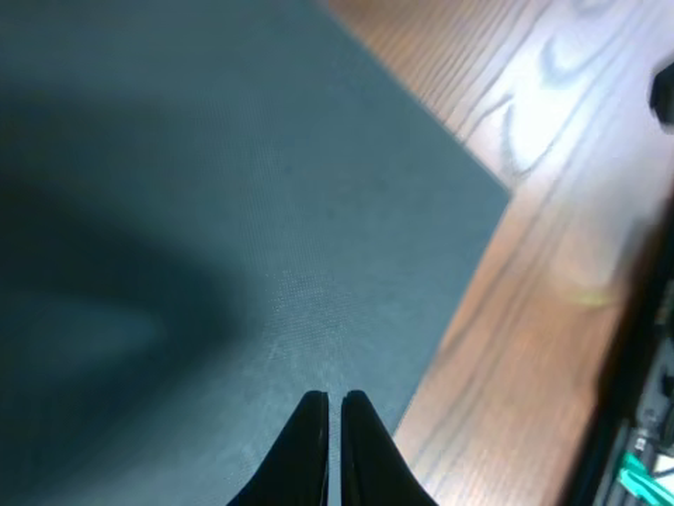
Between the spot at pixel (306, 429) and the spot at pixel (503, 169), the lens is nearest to the spot at pixel (306, 429).
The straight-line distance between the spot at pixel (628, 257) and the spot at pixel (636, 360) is 85 mm.
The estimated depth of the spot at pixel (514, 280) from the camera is 313 mm.
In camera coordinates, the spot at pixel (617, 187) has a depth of 382 mm.
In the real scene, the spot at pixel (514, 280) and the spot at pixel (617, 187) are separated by 152 mm, point to point.
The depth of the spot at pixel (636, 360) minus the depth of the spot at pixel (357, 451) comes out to 290 mm.
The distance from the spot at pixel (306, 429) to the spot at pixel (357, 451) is 11 mm.
